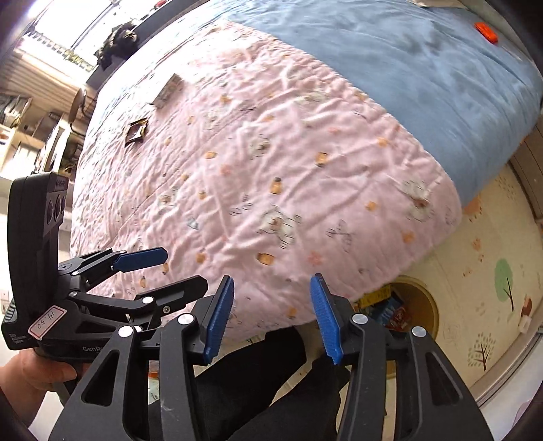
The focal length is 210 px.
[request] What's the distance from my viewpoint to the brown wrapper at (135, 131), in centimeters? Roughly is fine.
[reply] 45 cm
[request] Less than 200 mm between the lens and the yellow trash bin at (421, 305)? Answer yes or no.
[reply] No
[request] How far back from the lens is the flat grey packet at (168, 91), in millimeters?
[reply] 442 mm
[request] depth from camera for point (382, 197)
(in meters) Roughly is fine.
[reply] 0.23 m
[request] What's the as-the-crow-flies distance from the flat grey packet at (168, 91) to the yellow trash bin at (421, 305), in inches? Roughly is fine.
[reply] 37 in
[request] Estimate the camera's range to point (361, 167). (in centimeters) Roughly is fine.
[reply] 24 cm
